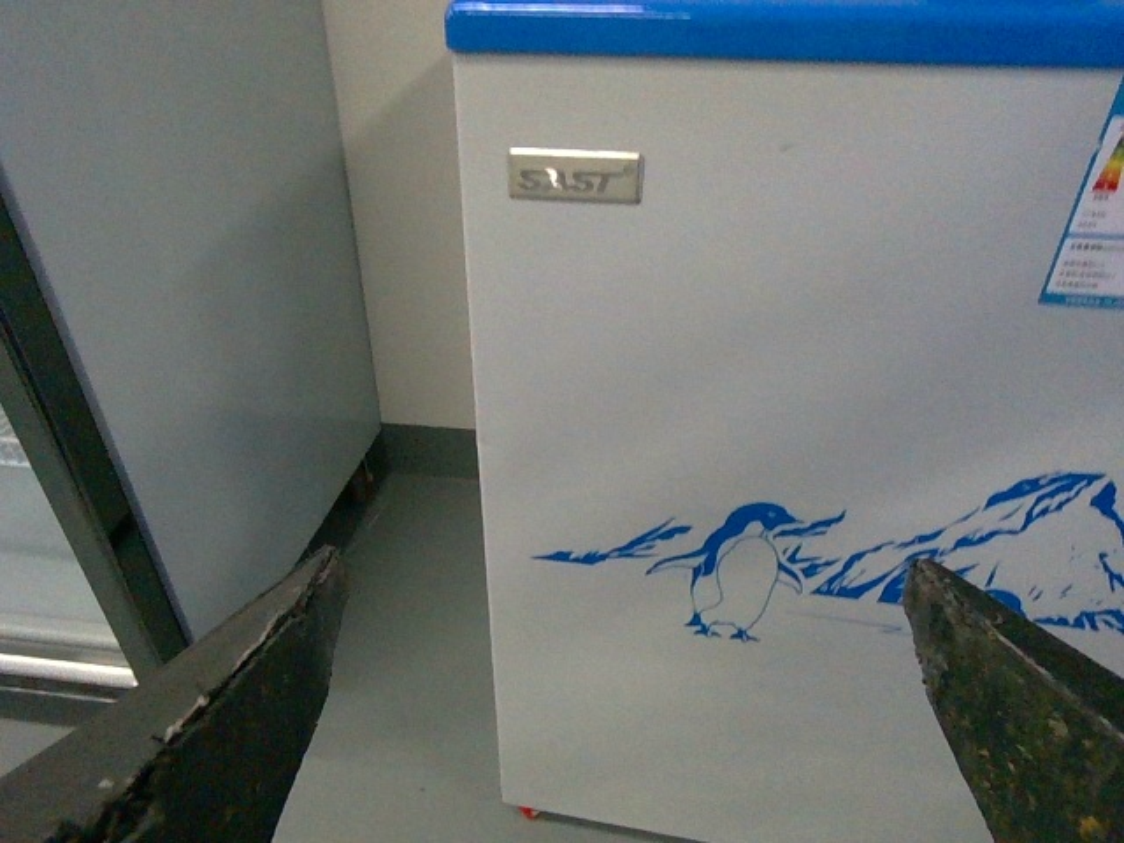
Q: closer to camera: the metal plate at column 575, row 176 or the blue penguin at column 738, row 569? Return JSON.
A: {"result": "metal plate"}
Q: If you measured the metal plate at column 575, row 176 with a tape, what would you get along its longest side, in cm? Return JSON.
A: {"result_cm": 6.9}
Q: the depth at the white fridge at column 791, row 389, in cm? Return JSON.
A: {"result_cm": 40.7}
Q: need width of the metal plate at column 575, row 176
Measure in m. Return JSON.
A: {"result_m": 0.025}
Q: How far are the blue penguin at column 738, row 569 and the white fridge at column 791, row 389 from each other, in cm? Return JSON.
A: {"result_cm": 14.3}
